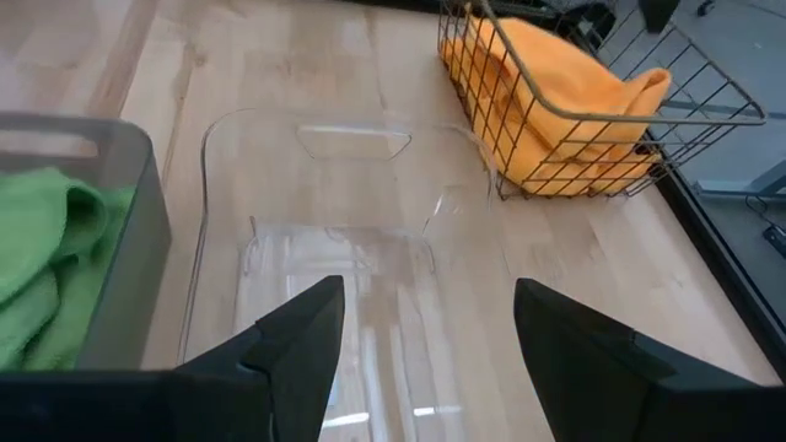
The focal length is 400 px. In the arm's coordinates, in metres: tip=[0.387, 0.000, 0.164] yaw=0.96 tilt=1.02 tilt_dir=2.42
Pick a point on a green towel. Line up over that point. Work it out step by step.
Green towel: at (62, 219)
Spot straight below the gripper: (366, 421)
Error right in the image ≈ -0.163 m
Error up in the image ≈ 0.068 m
Image right, in the arm's axes = (cos(yaw), sin(yaw)) = (cos(0.96), sin(0.96)) = (0.574, 0.819)
Image up, in the arm's axes = (-sin(yaw), cos(yaw)) = (-0.819, 0.574)
Move = error right × image right + error up × image up = -0.163 × (0.574, 0.819) + 0.068 × (-0.819, 0.574) = (-0.149, -0.094) m
Target = tip + move = (0.387, 0.000) + (-0.149, -0.094) = (0.238, -0.094) m
Distance to move = √((-0.149)² + (-0.094)²) = 0.176 m
Lined up before moving (within 0.02 m)? 0.176 ≥ 0.02, so no
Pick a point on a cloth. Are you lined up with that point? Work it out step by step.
Cloth: at (574, 80)
Spot straight below the gripper: (366, 421)
Error right in the image ≈ 0.183 m
Error up in the image ≈ 0.295 m
Image right, in the arm's axes = (cos(yaw), sin(yaw)) = (cos(0.96), sin(0.96)) = (0.574, 0.819)
Image up, in the arm's axes = (-sin(yaw), cos(yaw)) = (-0.819, 0.574)
Move = error right × image right + error up × image up = 0.183 × (0.574, 0.819) + 0.295 × (-0.819, 0.574) = (-0.137, 0.319) m
Target = tip + move = (0.387, 0.000) + (-0.137, 0.319) = (0.250, 0.319) m
Distance to move = √((-0.137)² + 0.319²) = 0.347 m
Lined up (within 0.02 m)? 0.347 ≥ 0.02, so no
